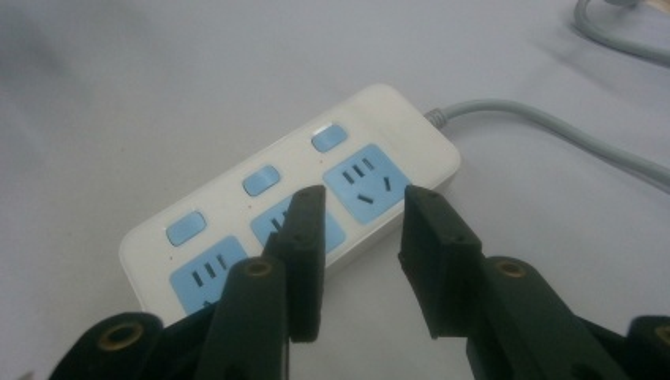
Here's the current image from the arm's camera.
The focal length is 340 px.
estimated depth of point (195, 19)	26.5 cm
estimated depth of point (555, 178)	20.3 cm
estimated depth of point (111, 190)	20.5 cm
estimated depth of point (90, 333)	5.7 cm
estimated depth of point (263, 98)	23.2 cm
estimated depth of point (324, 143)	18.1 cm
